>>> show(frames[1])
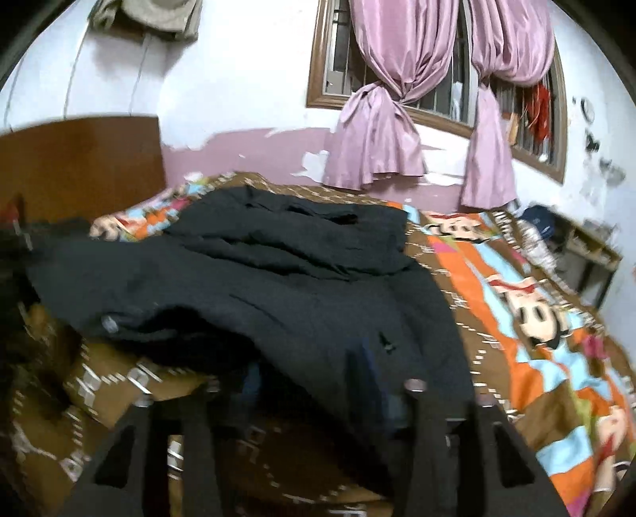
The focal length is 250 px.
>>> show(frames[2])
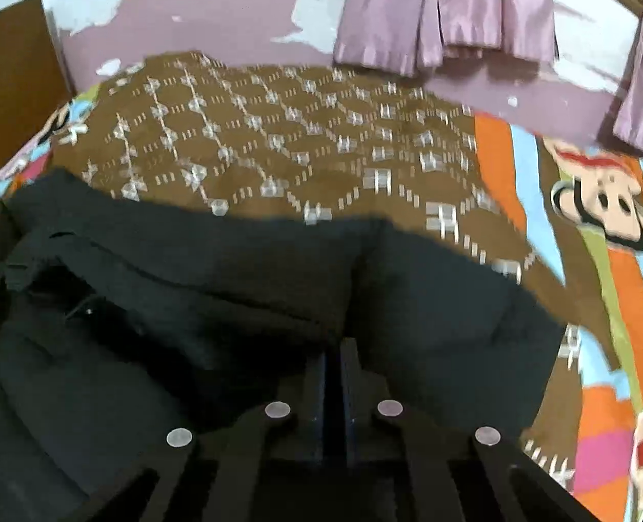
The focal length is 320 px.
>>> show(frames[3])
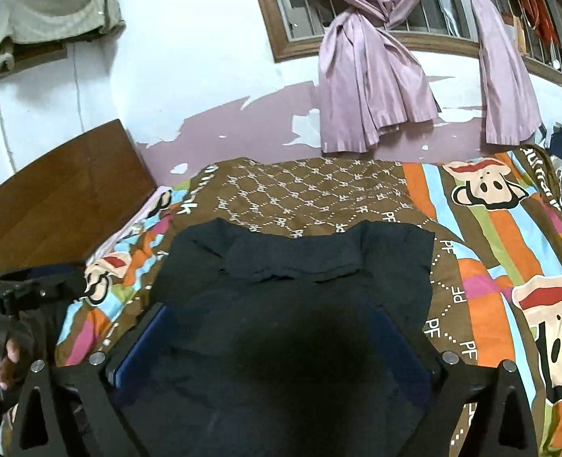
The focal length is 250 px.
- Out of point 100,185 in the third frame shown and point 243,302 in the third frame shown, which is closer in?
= point 243,302 in the third frame shown
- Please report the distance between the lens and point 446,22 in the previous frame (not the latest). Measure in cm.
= 44.7
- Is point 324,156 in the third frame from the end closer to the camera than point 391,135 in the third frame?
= nope
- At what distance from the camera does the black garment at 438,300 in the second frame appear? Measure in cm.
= 15.9
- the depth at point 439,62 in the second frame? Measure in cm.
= 49.6
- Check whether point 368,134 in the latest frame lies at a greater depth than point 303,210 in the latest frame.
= yep
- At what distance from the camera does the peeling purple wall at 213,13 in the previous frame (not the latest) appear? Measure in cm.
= 59.1
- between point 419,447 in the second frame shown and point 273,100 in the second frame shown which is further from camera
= point 273,100 in the second frame shown
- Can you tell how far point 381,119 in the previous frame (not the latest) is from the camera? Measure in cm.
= 47.5
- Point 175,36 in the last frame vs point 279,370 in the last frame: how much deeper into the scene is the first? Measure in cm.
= 52.2
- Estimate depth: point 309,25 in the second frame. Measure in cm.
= 60.0
